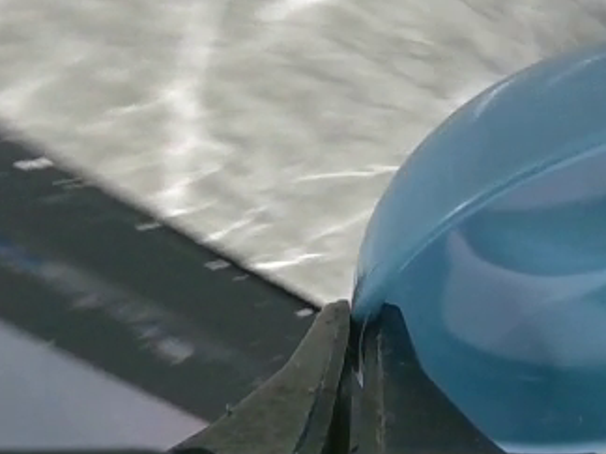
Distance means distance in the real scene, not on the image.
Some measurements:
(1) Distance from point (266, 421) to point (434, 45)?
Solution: Around 15.6 centimeters.
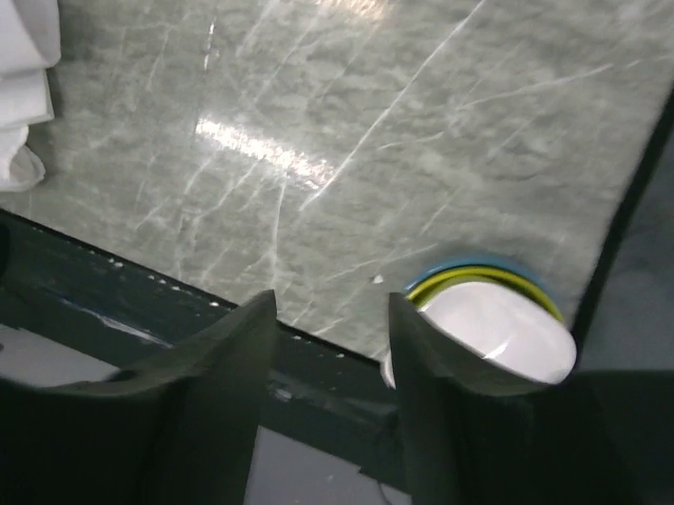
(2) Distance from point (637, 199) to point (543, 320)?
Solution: Around 11.0 centimeters.
